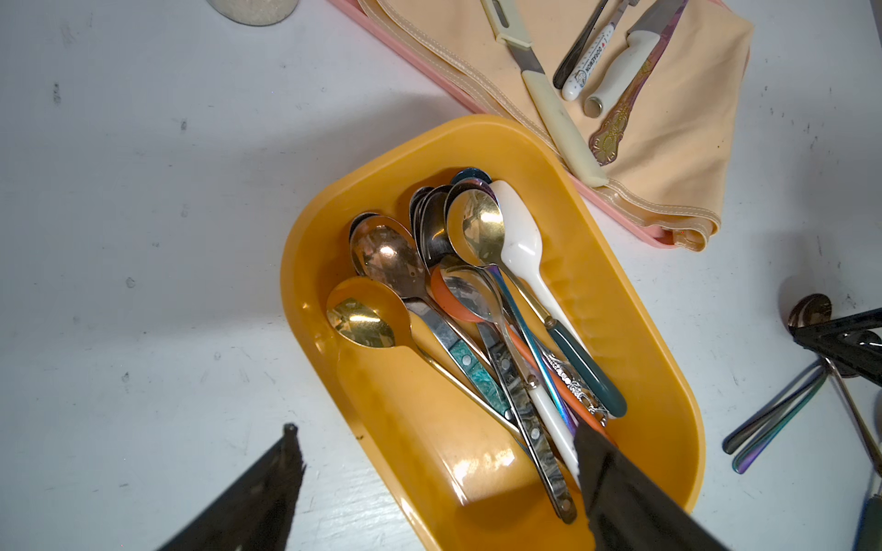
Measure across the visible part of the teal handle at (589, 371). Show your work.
True size ≈ 8.3 cm
Edge pixels: (551, 325), (624, 414)
Size in pixels = √((624 − 551)² + (414 − 325)²) = 115 px
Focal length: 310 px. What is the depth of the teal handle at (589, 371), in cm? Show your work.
Depth = focal length × true size ÷ size in pixels = 310 × 8.3 ÷ 115 = 22.4 cm
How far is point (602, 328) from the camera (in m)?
0.210
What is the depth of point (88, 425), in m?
0.163
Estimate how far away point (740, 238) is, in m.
0.308
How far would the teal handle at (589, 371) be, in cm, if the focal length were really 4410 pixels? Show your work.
Depth = focal length × true size ÷ size in pixels = 4410 × 8.3 ÷ 115 = 318.3 cm
